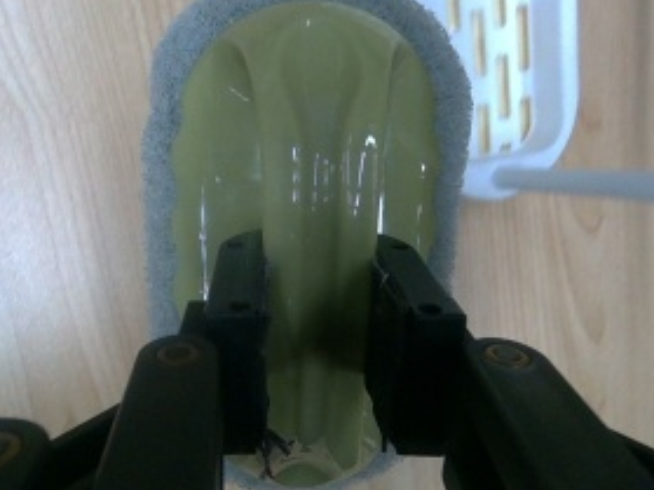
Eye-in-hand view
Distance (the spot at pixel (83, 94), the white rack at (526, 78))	15.6 cm.
